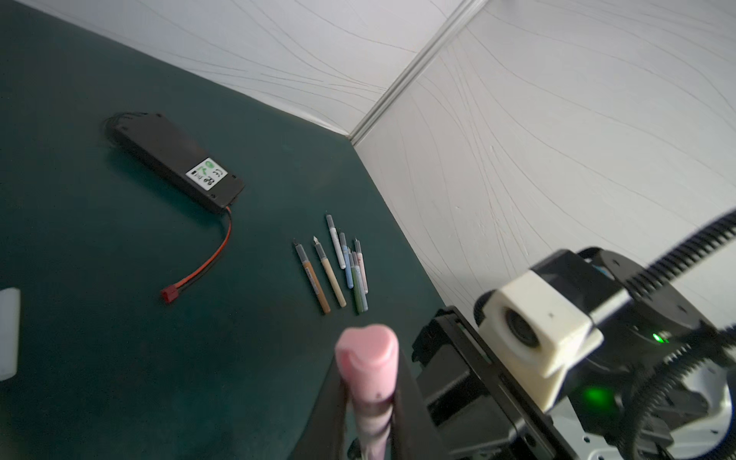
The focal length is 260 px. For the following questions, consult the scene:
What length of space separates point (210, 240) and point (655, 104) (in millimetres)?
817

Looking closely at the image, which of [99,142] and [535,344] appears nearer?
[535,344]

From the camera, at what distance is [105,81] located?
0.346 meters

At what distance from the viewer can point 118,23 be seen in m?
0.391

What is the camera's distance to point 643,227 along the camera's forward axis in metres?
0.509

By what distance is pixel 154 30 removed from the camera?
0.417m

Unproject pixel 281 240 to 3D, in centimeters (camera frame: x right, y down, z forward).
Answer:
(-13.1, 2.9, 41.0)

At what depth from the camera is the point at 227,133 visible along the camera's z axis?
0.459m

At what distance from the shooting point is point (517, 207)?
63.2 cm

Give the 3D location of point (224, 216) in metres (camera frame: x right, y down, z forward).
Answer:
(-0.194, -0.006, 0.361)

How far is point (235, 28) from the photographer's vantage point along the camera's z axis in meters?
0.470

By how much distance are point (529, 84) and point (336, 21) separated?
47.3 centimetres

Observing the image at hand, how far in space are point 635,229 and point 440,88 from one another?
1.784 ft

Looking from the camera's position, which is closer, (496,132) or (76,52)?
(76,52)

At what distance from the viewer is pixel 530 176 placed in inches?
24.29

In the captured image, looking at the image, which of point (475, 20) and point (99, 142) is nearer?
point (99, 142)

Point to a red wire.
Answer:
[207, 262]

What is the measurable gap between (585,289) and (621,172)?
0.616m
